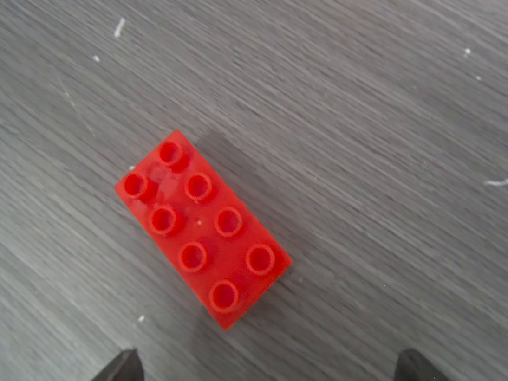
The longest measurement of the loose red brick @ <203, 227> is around 5.9 cm.
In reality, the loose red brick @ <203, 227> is 3.0 cm wide.
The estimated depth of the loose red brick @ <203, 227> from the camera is 10.3 cm.
